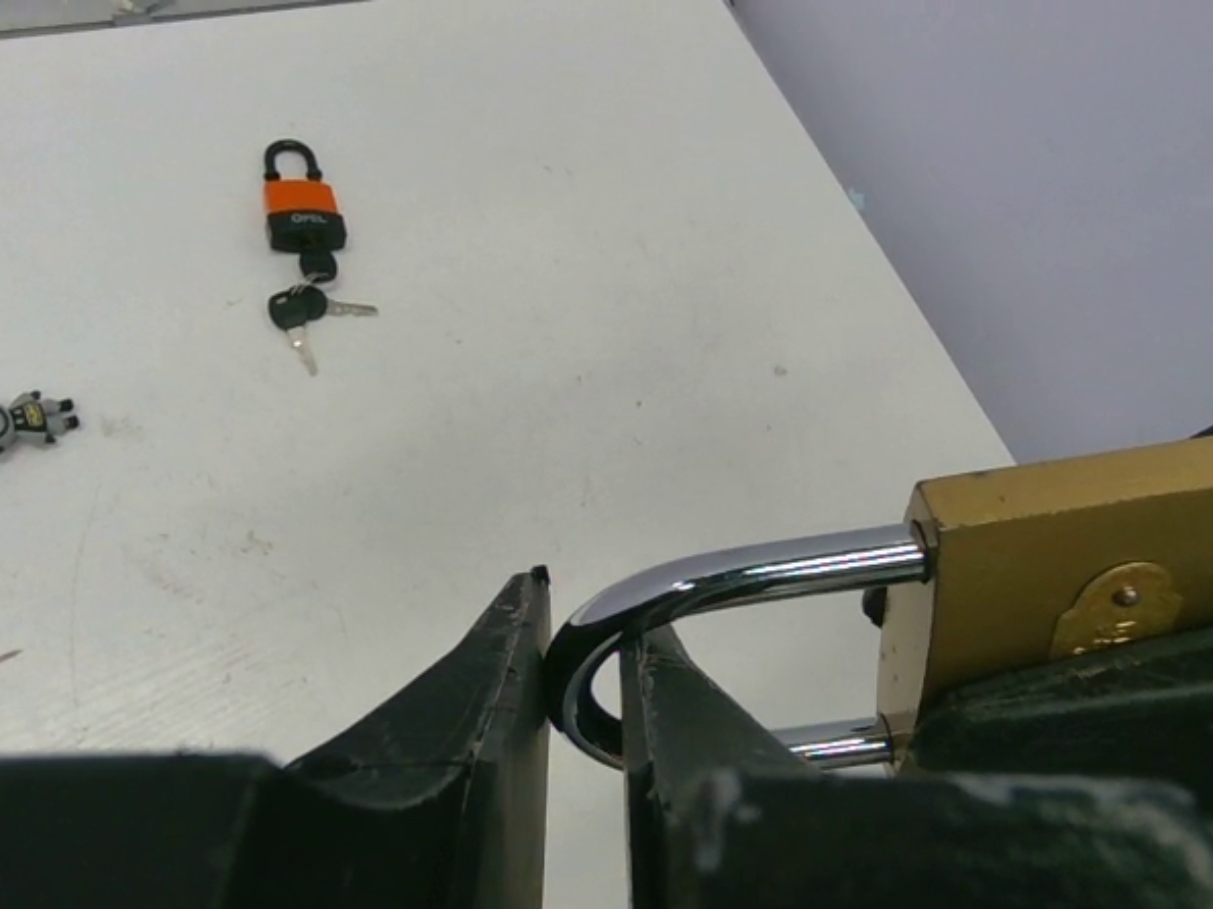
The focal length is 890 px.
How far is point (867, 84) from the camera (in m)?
0.788
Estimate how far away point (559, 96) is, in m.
0.692
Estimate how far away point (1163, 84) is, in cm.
61.8
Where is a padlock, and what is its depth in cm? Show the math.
Location: (302, 215)
Endpoints: (266, 195), (335, 195)
Size in the image = 335 − 266 = 69 px
Actual size ≈ 4.1 cm
Distance = focal length × actual size / size in the image = 890 × 4.1 / 69 = 52.9 cm
